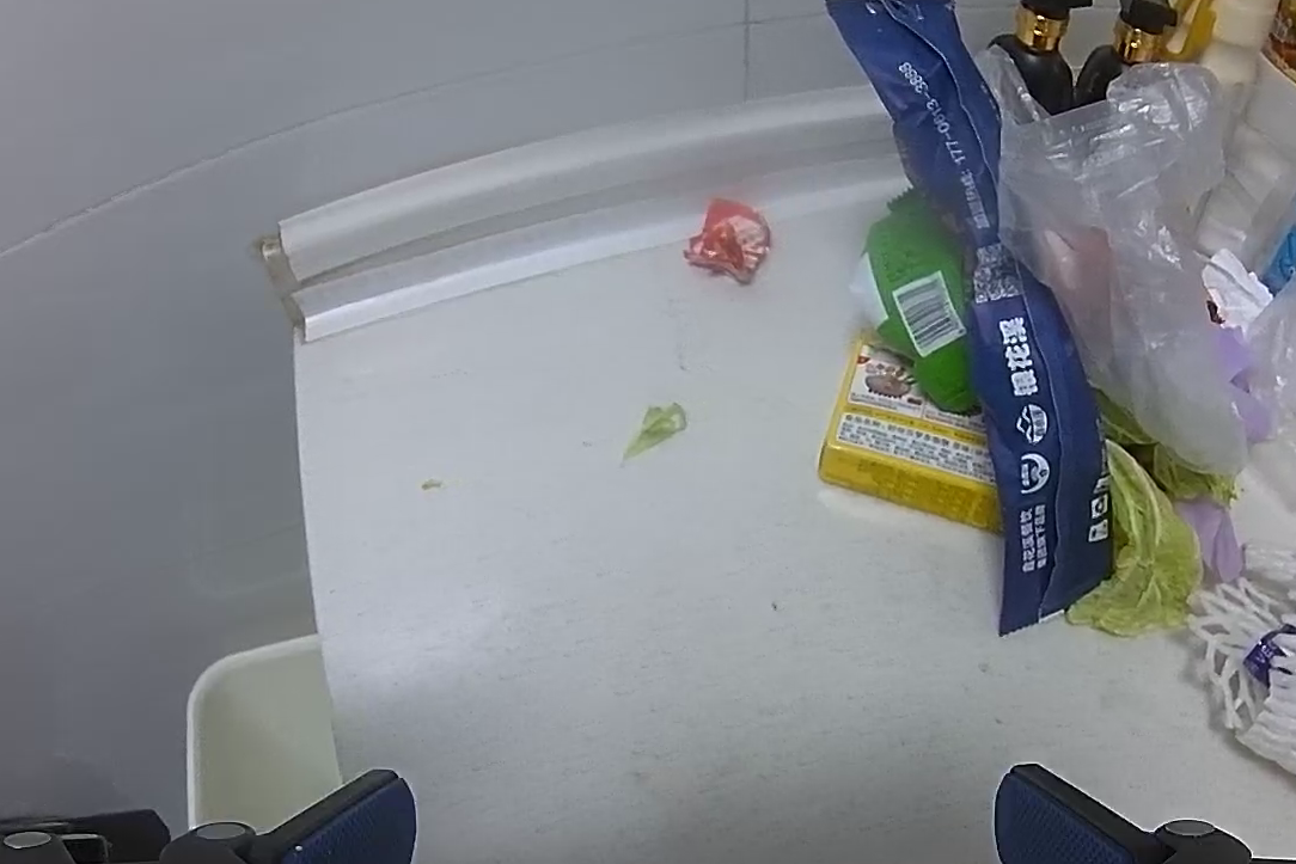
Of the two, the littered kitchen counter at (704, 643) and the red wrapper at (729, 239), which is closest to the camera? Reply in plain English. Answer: Out of the littered kitchen counter at (704, 643) and the red wrapper at (729, 239), closest to the camera is the littered kitchen counter.
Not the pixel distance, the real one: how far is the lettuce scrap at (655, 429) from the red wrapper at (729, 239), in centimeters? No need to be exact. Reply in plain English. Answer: The actual distance between the lettuce scrap at (655, 429) and the red wrapper at (729, 239) is close to 11 cm.
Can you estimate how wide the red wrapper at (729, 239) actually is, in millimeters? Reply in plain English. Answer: The breadth of the red wrapper at (729, 239) is about 37 mm.
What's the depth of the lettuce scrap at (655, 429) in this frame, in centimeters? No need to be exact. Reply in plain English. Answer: The camera is separated from the lettuce scrap at (655, 429) by 39 cm.
